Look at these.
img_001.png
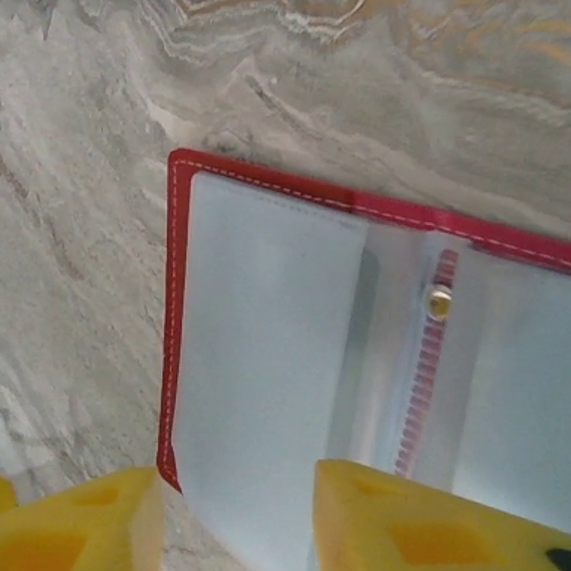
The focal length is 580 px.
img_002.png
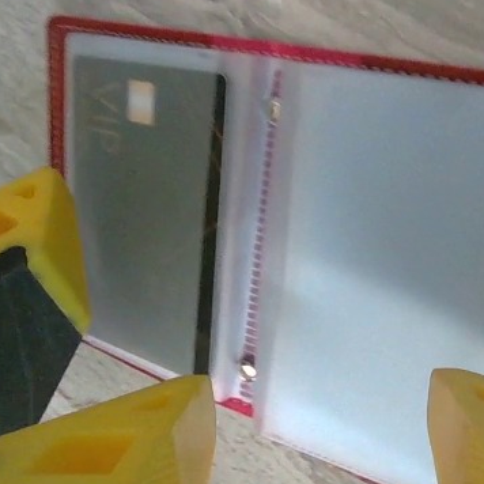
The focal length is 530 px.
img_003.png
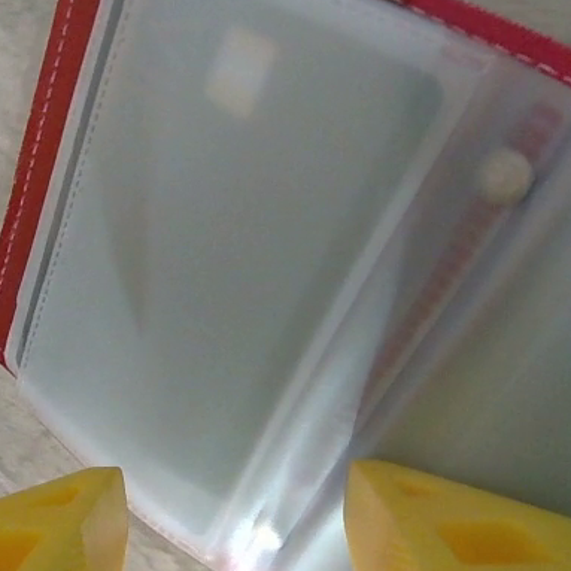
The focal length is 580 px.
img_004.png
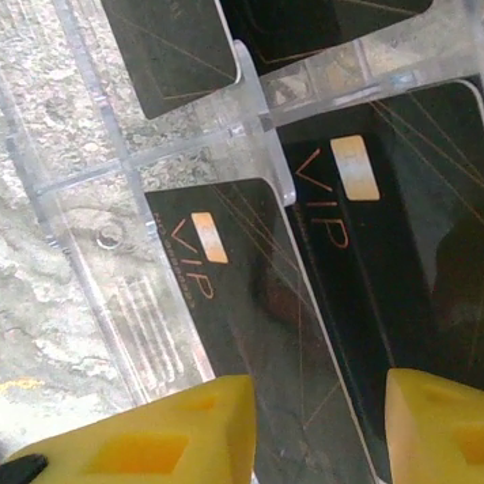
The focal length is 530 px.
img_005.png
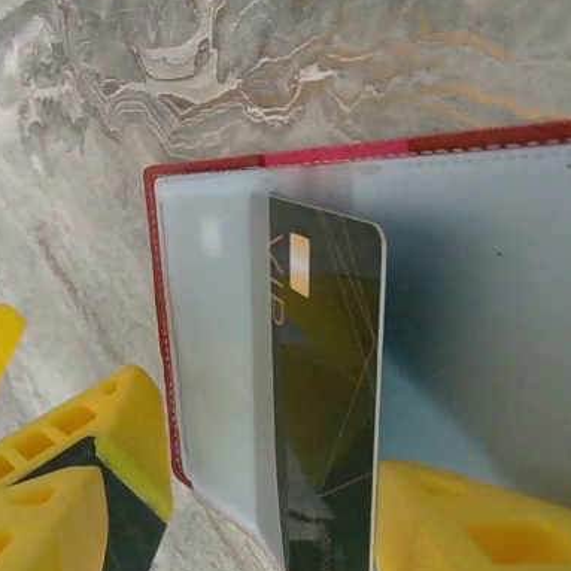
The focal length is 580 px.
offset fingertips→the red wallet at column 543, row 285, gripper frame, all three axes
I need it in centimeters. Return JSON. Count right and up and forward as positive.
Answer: {"right_cm": 4.3, "up_cm": 3.5, "forward_cm": 0.4}
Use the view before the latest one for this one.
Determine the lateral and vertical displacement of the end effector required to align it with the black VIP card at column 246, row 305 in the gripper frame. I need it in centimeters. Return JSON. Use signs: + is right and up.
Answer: {"right_cm": -1.5, "up_cm": 0.5}
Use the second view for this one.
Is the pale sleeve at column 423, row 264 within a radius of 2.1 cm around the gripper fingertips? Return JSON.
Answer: {"value": false}
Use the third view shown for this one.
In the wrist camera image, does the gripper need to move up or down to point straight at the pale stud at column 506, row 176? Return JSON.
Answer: {"value": "up"}
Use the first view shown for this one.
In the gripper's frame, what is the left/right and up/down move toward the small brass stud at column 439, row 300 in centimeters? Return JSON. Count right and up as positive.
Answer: {"right_cm": 3.7, "up_cm": 2.1}
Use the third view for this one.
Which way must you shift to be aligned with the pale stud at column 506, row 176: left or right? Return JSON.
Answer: {"value": "right"}
